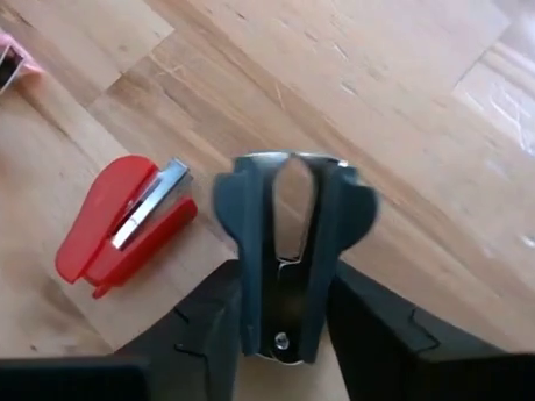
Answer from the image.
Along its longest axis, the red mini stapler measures 42 millimeters.
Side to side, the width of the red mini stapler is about 24 millimeters.
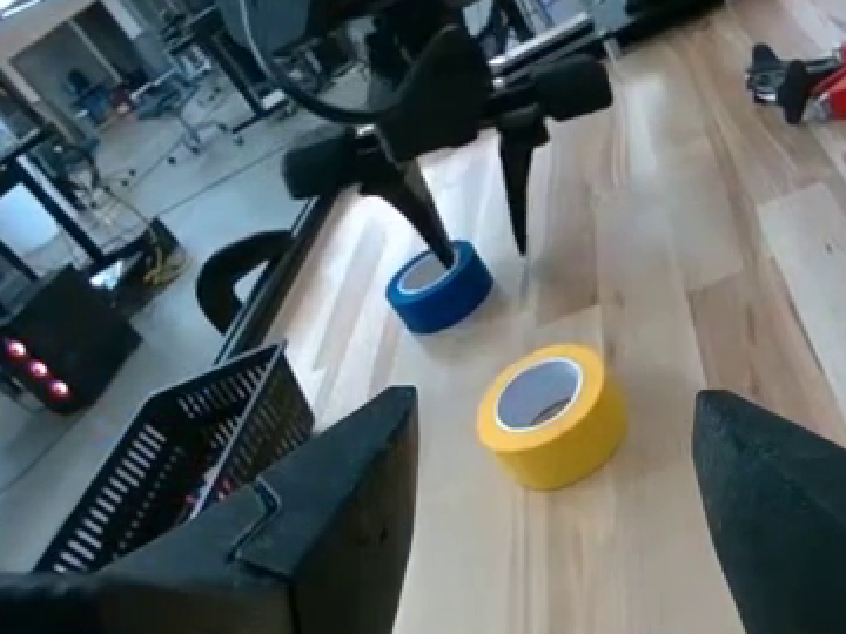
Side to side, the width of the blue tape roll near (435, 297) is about 58 millimeters.
